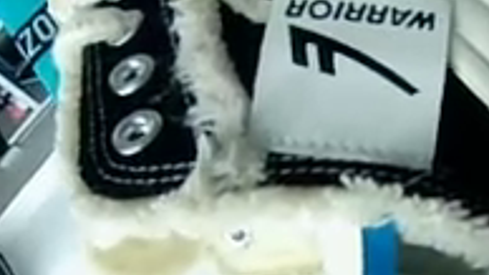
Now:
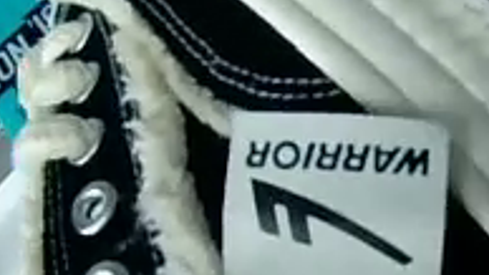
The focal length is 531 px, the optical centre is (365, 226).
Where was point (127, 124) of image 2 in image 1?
[165, 9]
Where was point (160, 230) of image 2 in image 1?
[193, 80]
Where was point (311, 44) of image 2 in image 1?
out of view
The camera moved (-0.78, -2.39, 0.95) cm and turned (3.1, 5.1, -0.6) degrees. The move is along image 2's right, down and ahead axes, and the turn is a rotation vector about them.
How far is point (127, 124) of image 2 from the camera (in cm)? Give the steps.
In image 1: (165, 9)
Lens distortion: too large to triangulate
Depth ≈ 10.5 cm
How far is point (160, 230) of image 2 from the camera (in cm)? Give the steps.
In image 1: (193, 80)
Lens distortion: too large to triangulate
Depth ≈ 9.3 cm
